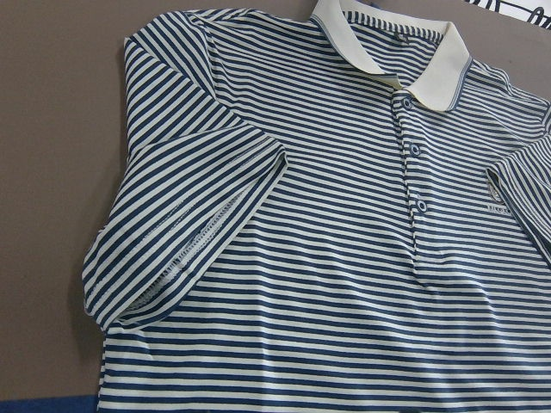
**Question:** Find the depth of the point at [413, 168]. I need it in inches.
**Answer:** About 13.1 inches.

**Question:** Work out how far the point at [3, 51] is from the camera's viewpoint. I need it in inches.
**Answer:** Its depth is about 10.0 inches.

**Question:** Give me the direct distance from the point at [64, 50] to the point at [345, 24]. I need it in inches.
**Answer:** Approximately 9.1 inches.

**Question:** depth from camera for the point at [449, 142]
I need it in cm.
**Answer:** 37.2 centimeters from the camera.

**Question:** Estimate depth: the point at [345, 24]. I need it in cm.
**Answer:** Somewhere near 35.7 centimeters.

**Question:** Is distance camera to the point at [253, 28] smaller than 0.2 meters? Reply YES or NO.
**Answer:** NO

